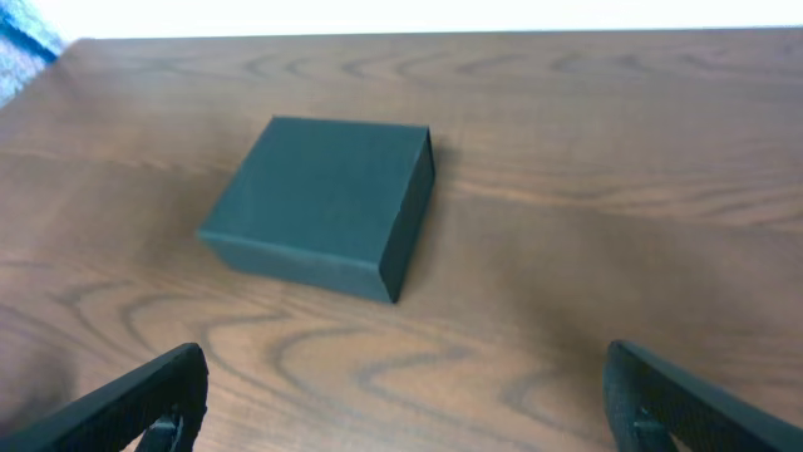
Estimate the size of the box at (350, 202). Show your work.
True span ≈ 21.3 cm
Endpoints: (233, 177), (422, 218)
Span in the image = √((422 − 233)² + (218 − 177)²) = 193 px
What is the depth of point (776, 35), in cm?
54.5
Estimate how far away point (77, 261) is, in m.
0.537
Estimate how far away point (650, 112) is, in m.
0.510
